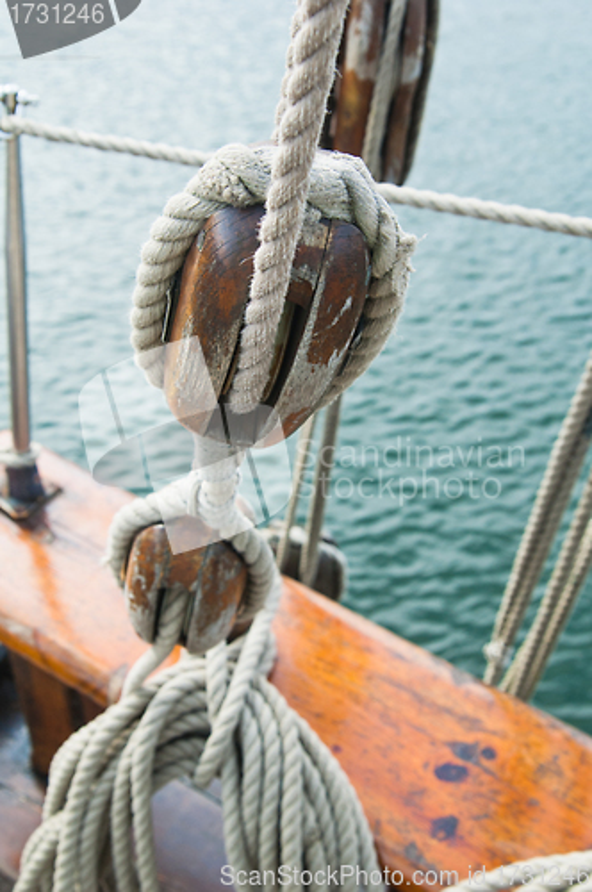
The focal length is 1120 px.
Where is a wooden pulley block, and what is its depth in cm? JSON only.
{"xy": [296, 332], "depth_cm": 66.9}
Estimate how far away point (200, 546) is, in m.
0.887
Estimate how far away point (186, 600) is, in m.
0.912
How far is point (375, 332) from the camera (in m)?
0.712
